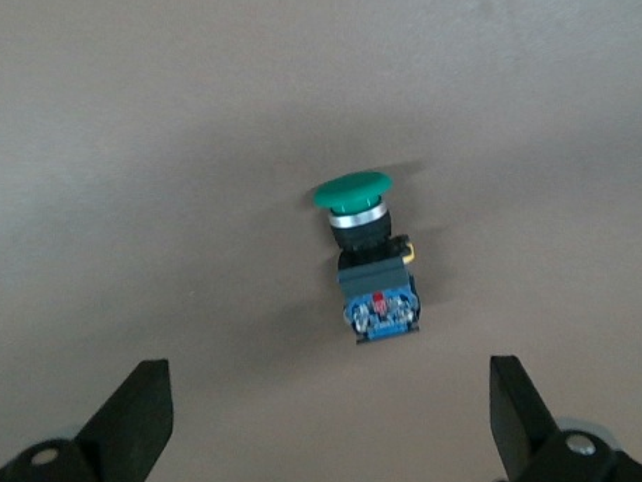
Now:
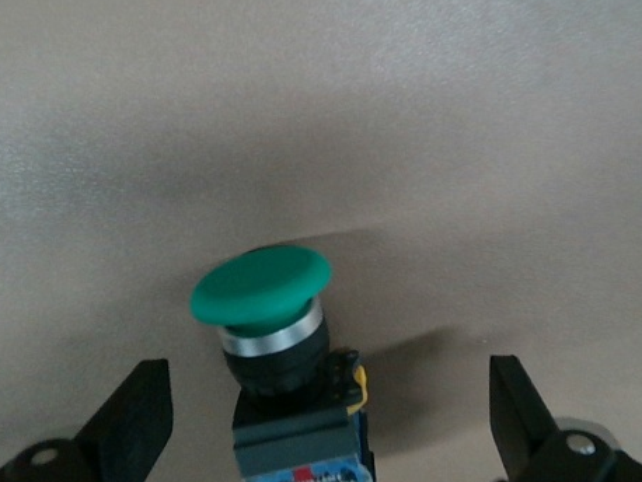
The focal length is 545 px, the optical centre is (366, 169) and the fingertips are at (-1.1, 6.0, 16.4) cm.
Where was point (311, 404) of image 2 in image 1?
[382, 255]
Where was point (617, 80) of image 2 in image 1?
[562, 67]
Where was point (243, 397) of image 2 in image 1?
[343, 253]
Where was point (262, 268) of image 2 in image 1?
[352, 179]
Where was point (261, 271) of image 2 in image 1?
[350, 183]
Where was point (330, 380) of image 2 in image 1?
[392, 246]
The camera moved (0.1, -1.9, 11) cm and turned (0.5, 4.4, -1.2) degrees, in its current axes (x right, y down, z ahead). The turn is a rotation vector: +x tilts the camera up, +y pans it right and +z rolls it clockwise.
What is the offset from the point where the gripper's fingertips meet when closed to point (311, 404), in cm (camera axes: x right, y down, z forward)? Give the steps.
Match in image 1: (382, 255)
Lens distortion: small
With the camera's turn undone = (382, 255) rotated by (-0.5, -4.4, 1.2) degrees = (338, 260)
Shift in y = 260 − 404 = -144 px
Pixels from centre = 260 − 169 = 91 px
Depth = (focal length × move down − pixels from centre × move ahead) / shift = (545 × (-1.9) − 91 × 11) / (-144) = (-1035.5 − 1001) / (-144) = -2036.5 / (-144) = 14.1 cm
Right of the camera = (x − centre x) × depth / focal length = (311 − 366) × 14.1 / 545 = -1.4 cm
Down from the camera = (y − centre y) × depth / focal length = (404 − 169) × 14.1 / 545 = 6.1 cm
From the fingertips = (right, down, depth) − fingertips = (-1.4, 6.1, 14.1) − (-1.1, 6.0, 16.4) = (-0.3, 0.1, -2.3) cm
Would closing now pinch that exact spot? yes
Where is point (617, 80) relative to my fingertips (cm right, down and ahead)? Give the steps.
Match in image 1: (562, 67)
Lens distortion: small
With the camera's turn undone = (562, 67) rotated by (-0.5, -4.4, 1.2) degrees = (518, 78)
Shift in x = 518 − 617 = -99 px
Pixels from centre = 518 − 366 = 152 px
Depth = (focal length × move right − pixels from centre × move ahead) / shift = (545 × 0.1 − 152 × 11) / (-99) = (54.5 − 1672) / (-99) = -1617.5 / (-99) = 16.3 cm
Right of the camera = (x − centre x) × depth / focal length = (617 − 366) × 16.3 / 545 = 7.5 cm
Down from the camera = (y − centre y) × depth / focal length = (80 − 169) × 16.3 / 545 = -2.7 cm
From the fingertips = (right, down, depth) − fingertips = (7.5, -2.7, 16.3) − (-1.1, 6.0, 16.4) = (8.6, -8.7, -0.1) cm
Would closing now pinch that exact spot? no
